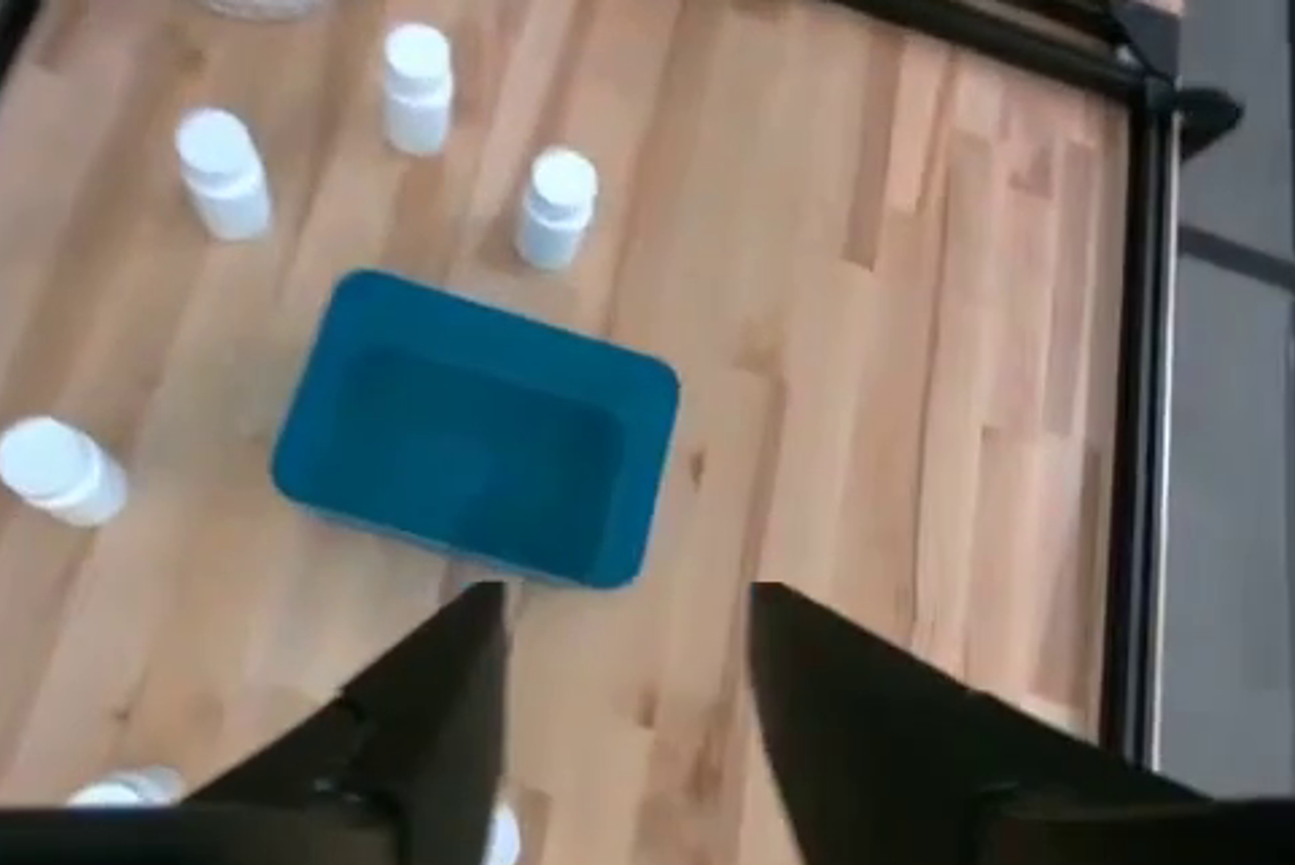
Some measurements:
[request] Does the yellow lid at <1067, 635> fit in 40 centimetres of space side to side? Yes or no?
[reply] I can't answer that: there isn't a yellow lid in the photo.
[request] What does the teal basket at <480, 464> measure across?
[reply] 18.4 centimetres.
